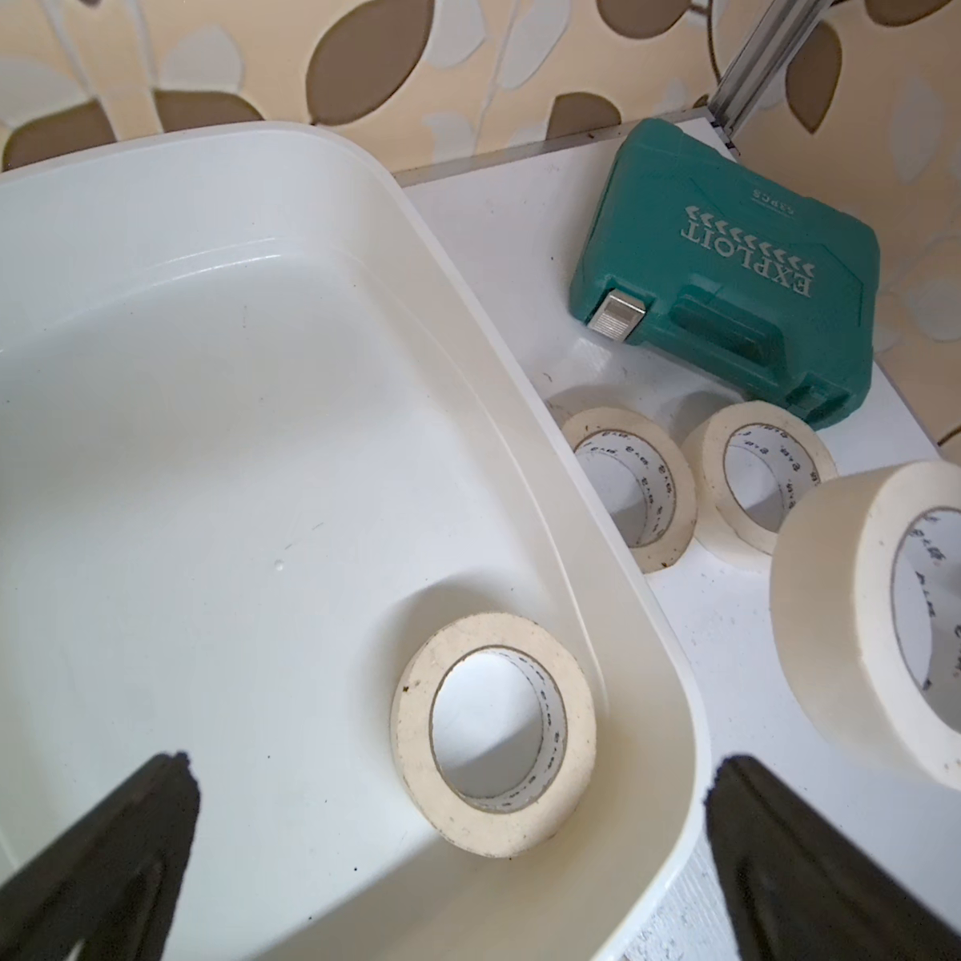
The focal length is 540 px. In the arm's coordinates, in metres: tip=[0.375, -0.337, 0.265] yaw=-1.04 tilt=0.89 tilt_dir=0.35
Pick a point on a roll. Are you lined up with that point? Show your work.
Roll: pixel (898, 689)
Spot straight below the gripper: (367, 741)
Error right in the picture ≈ 0.166 m
Error up in the picture ≈ 0.018 m
Picture right, in the arm's axes = (cos(yaw), sin(yaw)) = (cos(-1.04), sin(-1.04)) = (0.506, -0.862)
Picture up, in the arm's axes = (-sin(yaw), cos(yaw)) = (0.862, 0.506)
Move = error right · picture right + error up · picture up = 0.166 · (0.506, -0.862) + 0.018 · (0.862, 0.506) = (0.100, -0.134) m
Target = tip + move = (0.375, -0.337) + (0.100, -0.134) = (0.475, -0.471) m
Distance to move = √(0.100² + (-0.134)²) = 0.167 m
Lined up (within 0.02 m)? 0.167 ≥ 0.02, so no
